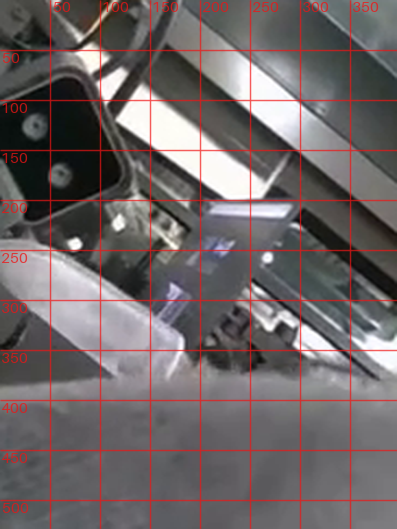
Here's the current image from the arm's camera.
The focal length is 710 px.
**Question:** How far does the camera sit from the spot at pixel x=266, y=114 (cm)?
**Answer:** 286 centimeters.

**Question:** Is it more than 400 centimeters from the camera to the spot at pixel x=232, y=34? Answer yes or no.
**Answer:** No.

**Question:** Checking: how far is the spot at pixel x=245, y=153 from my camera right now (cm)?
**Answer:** 295 centimeters.

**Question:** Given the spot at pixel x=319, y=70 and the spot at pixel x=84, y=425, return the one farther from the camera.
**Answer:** The spot at pixel x=319, y=70.

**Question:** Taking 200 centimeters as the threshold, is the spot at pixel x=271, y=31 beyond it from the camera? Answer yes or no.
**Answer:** Yes.

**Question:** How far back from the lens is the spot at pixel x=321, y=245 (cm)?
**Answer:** 298 centimeters.

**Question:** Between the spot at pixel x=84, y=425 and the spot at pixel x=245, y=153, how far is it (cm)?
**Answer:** 293 centimeters.

